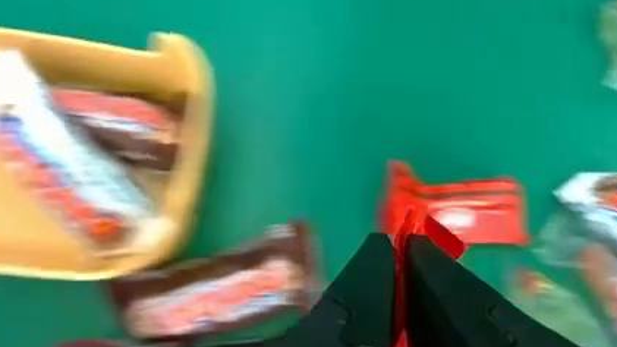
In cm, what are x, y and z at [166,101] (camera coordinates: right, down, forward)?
(-6.9, -3.5, 23.5)

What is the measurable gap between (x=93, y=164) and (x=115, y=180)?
0.44 inches

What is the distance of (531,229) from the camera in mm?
244

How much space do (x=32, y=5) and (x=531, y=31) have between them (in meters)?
0.29

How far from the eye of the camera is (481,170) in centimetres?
25.3

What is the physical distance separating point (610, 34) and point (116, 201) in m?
0.29

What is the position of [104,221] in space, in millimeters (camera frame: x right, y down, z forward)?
(-89, 21, 213)

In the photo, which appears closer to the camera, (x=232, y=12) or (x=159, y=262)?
(x=159, y=262)

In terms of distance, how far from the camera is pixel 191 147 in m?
0.19

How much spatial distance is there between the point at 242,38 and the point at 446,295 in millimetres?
225

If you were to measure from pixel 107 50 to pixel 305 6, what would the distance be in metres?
0.11

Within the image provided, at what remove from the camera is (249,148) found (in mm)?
251

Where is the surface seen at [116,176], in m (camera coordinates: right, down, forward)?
(-0.085, 0.001, 0.217)

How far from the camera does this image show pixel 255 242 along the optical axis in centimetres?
22.5

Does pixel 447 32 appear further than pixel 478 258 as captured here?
Yes

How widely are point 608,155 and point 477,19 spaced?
11.0 centimetres

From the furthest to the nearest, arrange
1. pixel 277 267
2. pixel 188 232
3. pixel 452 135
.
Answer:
pixel 452 135
pixel 188 232
pixel 277 267

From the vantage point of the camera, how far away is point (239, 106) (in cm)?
25.7

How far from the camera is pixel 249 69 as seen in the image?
26.3 centimetres

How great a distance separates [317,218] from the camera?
0.24 metres

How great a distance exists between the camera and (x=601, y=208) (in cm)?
23.2

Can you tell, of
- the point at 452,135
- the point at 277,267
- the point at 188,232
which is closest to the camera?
the point at 277,267
